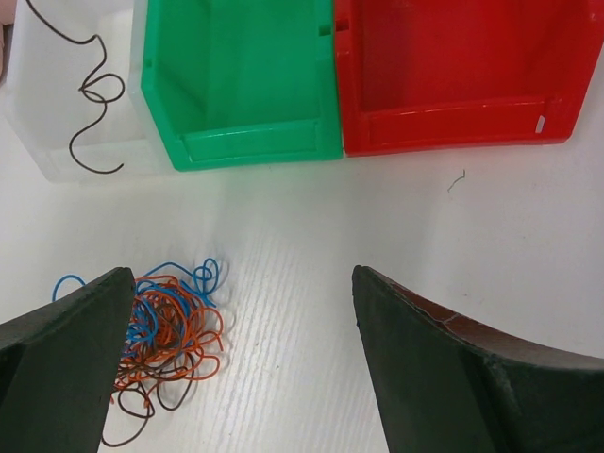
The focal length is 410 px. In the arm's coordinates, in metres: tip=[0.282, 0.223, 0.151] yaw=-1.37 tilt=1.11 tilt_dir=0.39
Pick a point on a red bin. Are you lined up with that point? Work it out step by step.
Red bin: pixel (464, 71)
Where the gripper would land if it went straight down: (313, 289)
Error right in the picture ≈ 0.106 m
Error up in the picture ≈ 0.142 m
Picture right, in the arm's axes = (cos(yaw), sin(yaw)) = (cos(-1.37), sin(-1.37)) = (0.199, -0.980)
Picture up, in the arm's axes = (-sin(yaw), cos(yaw)) = (0.980, 0.199)
Move = error right × picture right + error up × picture up = 0.106 × (0.199, -0.980) + 0.142 × (0.980, 0.199) = (0.160, -0.076) m
Goal = tip + move = (0.282, 0.223) + (0.160, -0.076) = (0.442, 0.147) m
Length of the move = √(0.160² + (-0.076)²) = 0.177 m
Lined up (within 0.02 m)? 0.177 ≥ 0.02, so no
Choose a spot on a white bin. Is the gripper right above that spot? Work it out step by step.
White bin: pixel (50, 110)
Where the gripper would land if it went straight down: (313, 289)
Error right in the picture ≈ -0.200 m
Error up in the picture ≈ 0.144 m
Picture right, in the arm's axes = (cos(yaw), sin(yaw)) = (cos(-1.37), sin(-1.37)) = (0.199, -0.980)
Picture up, in the arm's axes = (-sin(yaw), cos(yaw)) = (0.980, 0.199)
Move = error right × picture right + error up × picture up = -0.200 × (0.199, -0.980) + 0.144 × (0.980, 0.199) = (0.101, 0.225) m
Goal = tip + move = (0.282, 0.223) + (0.101, 0.225) = (0.383, 0.448) m
Length of the move = √(0.101² + 0.225²) = 0.247 m
Lined up (within 0.02 m)? 0.247 ≥ 0.02, so no
